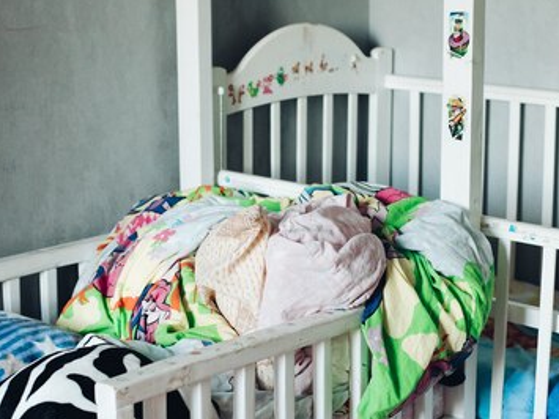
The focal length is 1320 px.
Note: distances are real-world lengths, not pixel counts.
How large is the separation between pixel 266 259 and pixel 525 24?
4.10 ft

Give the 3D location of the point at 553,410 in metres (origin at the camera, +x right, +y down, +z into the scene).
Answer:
(0.53, 0.39, 2.53)

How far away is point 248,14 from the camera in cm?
312

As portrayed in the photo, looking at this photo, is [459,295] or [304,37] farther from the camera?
[304,37]

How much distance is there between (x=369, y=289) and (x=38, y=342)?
1.95 ft

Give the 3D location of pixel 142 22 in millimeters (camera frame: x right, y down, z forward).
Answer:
(-294, -400, 2855)

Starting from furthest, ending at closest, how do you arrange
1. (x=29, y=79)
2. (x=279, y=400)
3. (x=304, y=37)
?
1. (x=304, y=37)
2. (x=29, y=79)
3. (x=279, y=400)

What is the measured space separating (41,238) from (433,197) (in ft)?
3.77

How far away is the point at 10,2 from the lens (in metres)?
2.59

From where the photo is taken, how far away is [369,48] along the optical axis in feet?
11.5

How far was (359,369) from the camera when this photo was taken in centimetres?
229

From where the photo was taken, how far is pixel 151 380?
6.24 feet

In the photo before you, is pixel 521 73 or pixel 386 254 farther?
pixel 521 73

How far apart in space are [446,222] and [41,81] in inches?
34.5

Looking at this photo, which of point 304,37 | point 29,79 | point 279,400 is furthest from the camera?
point 304,37

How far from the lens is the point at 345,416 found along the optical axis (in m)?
2.35

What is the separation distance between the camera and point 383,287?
2.28m

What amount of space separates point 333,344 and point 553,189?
1113 millimetres

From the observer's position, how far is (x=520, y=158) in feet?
10.7

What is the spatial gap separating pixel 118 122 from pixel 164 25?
0.24 m

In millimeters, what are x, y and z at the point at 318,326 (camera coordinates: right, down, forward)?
(65, 194, 2183)

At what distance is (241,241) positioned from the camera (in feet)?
7.66
